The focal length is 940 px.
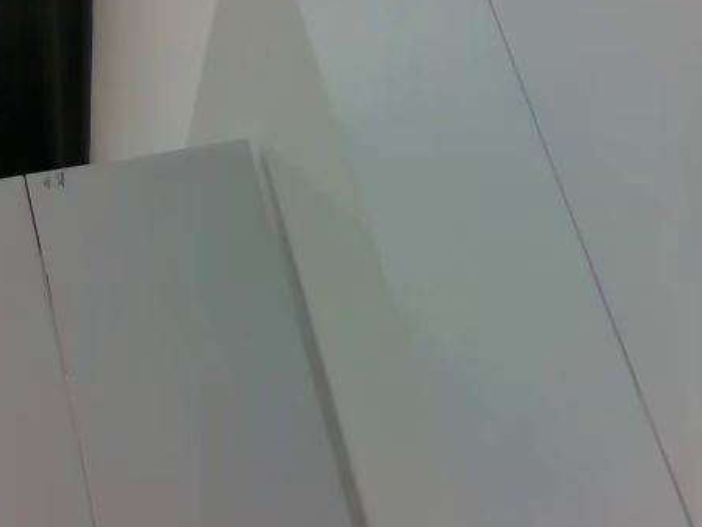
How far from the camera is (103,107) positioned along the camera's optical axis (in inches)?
113.23

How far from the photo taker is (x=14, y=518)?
123.4 cm

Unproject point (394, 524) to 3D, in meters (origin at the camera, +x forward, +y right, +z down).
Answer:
(1.167, 0.054, 0.322)

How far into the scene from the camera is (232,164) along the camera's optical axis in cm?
146.6

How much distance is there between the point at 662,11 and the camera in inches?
22.35

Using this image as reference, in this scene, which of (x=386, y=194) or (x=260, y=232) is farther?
(x=260, y=232)

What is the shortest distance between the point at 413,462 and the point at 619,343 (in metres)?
0.454

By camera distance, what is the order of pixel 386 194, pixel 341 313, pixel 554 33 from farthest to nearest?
1. pixel 341 313
2. pixel 386 194
3. pixel 554 33

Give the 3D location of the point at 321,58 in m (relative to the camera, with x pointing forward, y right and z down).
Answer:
(1.119, -0.035, -0.242)

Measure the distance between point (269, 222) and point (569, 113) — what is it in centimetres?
81.4

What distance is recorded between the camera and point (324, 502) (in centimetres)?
129.7

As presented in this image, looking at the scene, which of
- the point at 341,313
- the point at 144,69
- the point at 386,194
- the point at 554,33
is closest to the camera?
the point at 554,33

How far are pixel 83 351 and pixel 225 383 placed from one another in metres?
0.198

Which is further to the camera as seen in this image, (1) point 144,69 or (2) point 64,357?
(1) point 144,69

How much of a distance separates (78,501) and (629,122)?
3.033ft

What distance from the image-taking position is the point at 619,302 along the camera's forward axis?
660mm

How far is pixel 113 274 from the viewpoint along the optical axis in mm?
1373

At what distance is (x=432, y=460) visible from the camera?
1021 mm

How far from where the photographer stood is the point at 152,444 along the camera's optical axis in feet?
4.240

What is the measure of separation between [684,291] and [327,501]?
31.62 inches

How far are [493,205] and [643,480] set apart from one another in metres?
0.256

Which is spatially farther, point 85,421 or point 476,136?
point 85,421

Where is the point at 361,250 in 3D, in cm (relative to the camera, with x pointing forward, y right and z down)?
(111.1, 1.3, -1.5)
